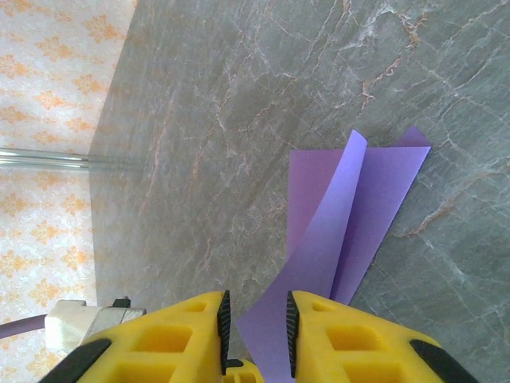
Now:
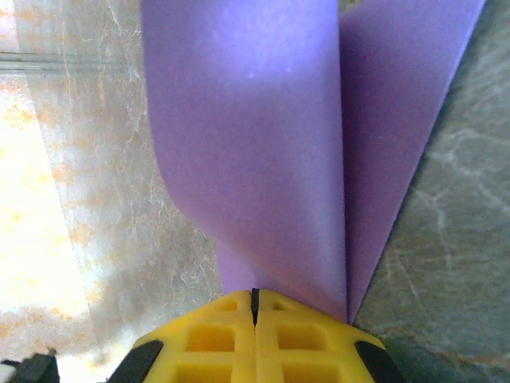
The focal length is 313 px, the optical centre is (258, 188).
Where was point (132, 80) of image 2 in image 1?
[229, 156]
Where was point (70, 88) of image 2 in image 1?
[156, 171]
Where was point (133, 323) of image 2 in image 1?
hidden
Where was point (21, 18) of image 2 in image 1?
[105, 130]
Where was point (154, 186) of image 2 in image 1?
[237, 219]
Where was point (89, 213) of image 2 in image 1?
[146, 271]
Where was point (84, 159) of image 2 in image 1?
[156, 222]
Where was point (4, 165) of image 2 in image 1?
[53, 243]
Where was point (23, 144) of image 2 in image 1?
[72, 226]
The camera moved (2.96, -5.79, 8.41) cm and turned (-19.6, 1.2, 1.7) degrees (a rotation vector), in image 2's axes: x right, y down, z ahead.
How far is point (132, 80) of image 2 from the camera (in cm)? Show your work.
Same point in image 1: (229, 156)
Lens distortion: small
Corrected for the turn = (229, 156) rotated by (19.6, -1.2, -1.7) degrees = (216, 40)
Shift in x = 216 - 132 = 84 px
Pixels from centre = 216 - 258 = -42 px
Depth = (focal length · move right - pixels from centre · move ahead) / shift = (313 · 2.96 - (-42) · 8.41) / 84 = (926.48 - (-353.22)) / 84 = 1279.7 / 84 = 15.2 cm
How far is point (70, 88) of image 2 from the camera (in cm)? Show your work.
Same point in image 1: (156, 171)
Lens distortion: small
Corrected for the turn = (156, 171) rotated by (19.6, -1.2, -1.7) degrees = (138, 60)
Shift in x = 138 - 70 = 68 px
Pixels from centre = 138 - 258 = -120 px
Depth = (focal length · move right - pixels from centre · move ahead) / shift = (313 · 2.96 - (-120) · 8.41) / 68 = (926.48 - (-1009.2)) / 68 = 1935.68 / 68 = 28.5 cm
